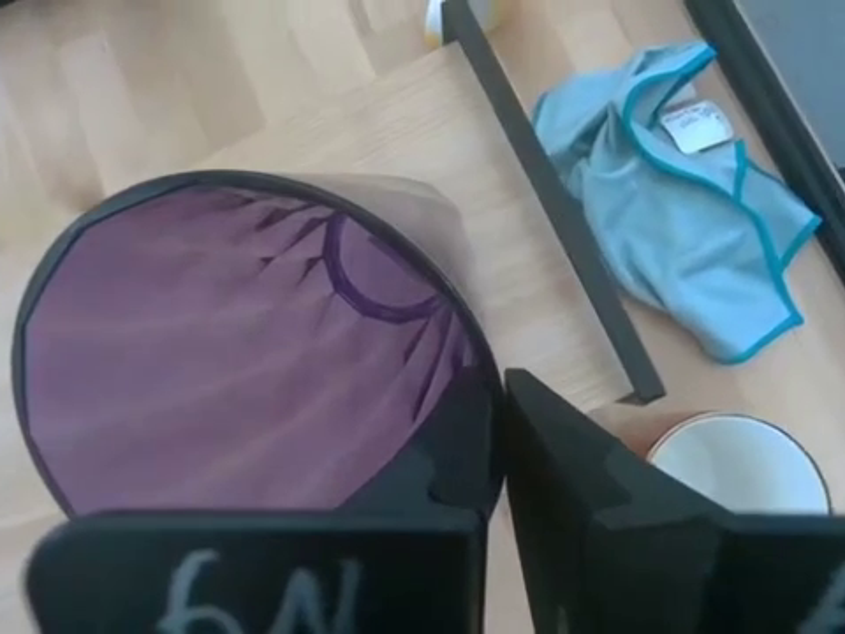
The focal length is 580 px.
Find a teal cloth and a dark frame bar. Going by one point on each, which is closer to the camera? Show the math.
Teal cloth: at (703, 228), depth ≈ 39.4 cm
Dark frame bar: at (537, 168), depth ≈ 25.6 cm
Compare the depths: 25.6 < 39.4
Answer: dark frame bar
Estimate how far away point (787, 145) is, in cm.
41.3
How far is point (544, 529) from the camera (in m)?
0.074
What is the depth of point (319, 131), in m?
0.295
